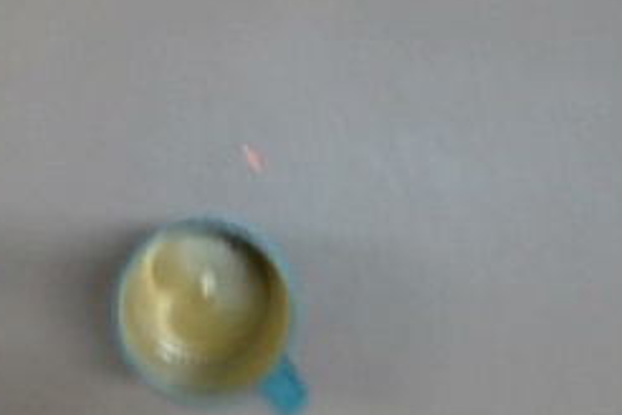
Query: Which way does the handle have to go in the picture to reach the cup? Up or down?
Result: Up
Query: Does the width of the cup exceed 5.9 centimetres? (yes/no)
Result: Yes
